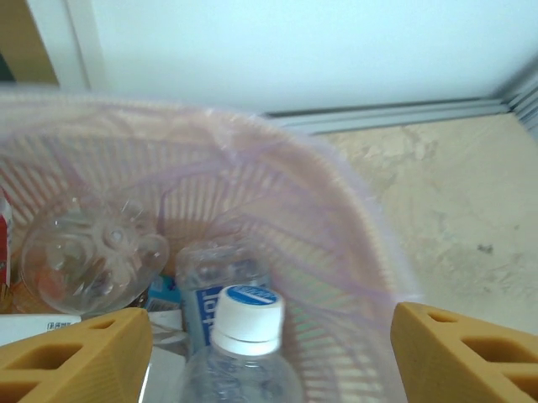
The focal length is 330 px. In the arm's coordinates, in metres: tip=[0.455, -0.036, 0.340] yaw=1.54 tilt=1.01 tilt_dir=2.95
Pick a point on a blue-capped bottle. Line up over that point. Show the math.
Blue-capped bottle: at (241, 368)
Where the gripper would land: (238, 341)
Error right in the image: about 0.003 m
Error up in the image: about -0.010 m
Image right, in the arm's axes = (cos(yaw), sin(yaw)) = (cos(1.54), sin(1.54)) = (0.031, 1.000)
Image up, in the arm's axes = (-sin(yaw), cos(yaw)) = (-1.000, 0.031)
Move = error right * image right + error up * image up = 0.003 * (0.031, 1.000) + (-0.010) * (-1.000, 0.031) = (0.010, 0.003) m
Target = tip + move = (0.455, -0.036) + (0.010, 0.003) = (0.465, -0.033) m
Distance to move = sqrt(0.010^2 + 0.003^2) = 0.010 m
Already lined up (within 0.02 m)? 0.010 < 0.02, so yes
